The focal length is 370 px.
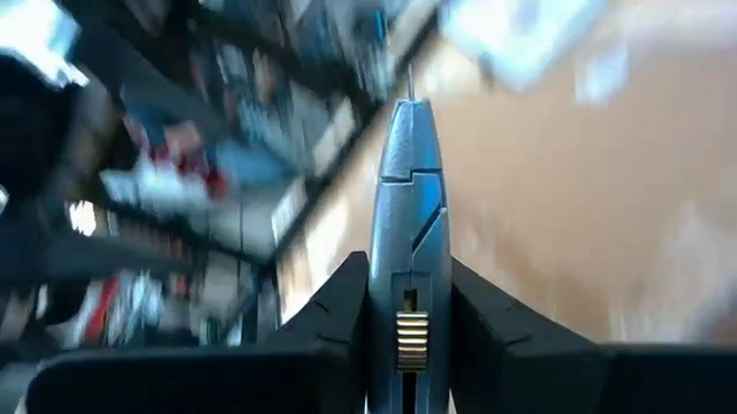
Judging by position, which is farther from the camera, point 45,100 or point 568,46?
point 568,46

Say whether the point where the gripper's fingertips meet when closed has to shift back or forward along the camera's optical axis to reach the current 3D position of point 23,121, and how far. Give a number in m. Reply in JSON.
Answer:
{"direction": "forward", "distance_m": 0.046}

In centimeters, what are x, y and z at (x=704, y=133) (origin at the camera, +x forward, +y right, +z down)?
(21.3, 19.4, -4.2)

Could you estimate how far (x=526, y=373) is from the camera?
52mm

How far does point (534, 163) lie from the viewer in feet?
1.007

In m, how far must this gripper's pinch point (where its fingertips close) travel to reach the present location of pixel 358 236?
0.396

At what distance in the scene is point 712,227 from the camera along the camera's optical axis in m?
0.191

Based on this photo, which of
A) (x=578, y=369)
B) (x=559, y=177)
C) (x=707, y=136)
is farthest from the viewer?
(x=559, y=177)

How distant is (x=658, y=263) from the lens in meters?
0.204

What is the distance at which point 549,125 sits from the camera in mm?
311

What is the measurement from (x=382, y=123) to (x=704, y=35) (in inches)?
15.94

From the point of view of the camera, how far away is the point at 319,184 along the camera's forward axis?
706mm

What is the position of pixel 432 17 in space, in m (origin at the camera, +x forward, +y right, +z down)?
(0.596, 0.105, -0.303)

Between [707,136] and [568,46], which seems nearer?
[707,136]

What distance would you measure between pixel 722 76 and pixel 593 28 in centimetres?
12.5

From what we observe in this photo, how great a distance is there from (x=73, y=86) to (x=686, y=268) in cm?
31.0

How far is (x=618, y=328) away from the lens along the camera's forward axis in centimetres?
20.6

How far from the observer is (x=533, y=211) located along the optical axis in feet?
0.943

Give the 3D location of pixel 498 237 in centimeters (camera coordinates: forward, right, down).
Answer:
(30.5, 10.7, 2.5)

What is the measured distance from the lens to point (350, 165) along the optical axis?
0.629m

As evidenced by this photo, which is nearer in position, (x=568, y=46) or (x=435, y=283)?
(x=435, y=283)

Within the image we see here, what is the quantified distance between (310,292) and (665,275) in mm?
436

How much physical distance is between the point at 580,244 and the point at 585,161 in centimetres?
6.5

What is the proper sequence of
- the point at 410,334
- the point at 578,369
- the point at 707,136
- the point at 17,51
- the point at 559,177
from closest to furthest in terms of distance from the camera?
the point at 578,369 → the point at 410,334 → the point at 17,51 → the point at 707,136 → the point at 559,177

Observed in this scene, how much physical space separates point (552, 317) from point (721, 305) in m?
0.084

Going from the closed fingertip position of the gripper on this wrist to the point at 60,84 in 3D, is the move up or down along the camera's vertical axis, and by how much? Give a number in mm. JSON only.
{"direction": "up", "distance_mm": 72}

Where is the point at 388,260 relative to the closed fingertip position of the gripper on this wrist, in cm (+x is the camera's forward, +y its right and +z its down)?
(-3.2, -0.6, -0.7)
